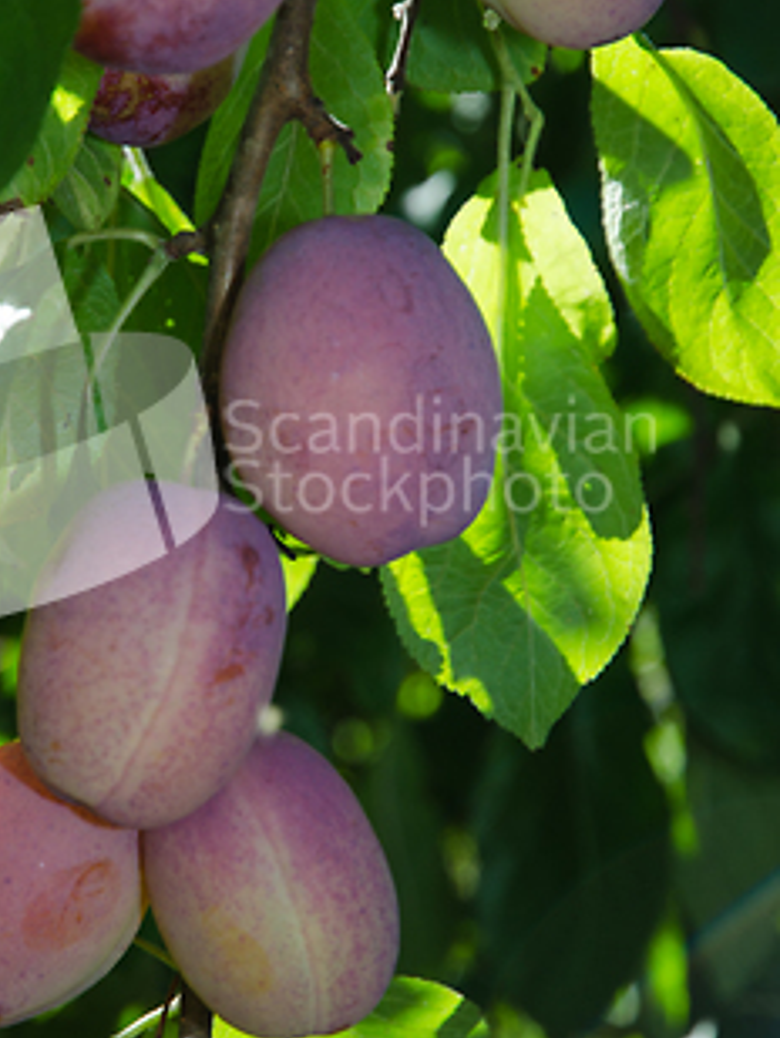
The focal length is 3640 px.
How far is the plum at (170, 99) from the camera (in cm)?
49.9
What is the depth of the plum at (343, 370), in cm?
45.9
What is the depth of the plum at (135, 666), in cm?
45.8
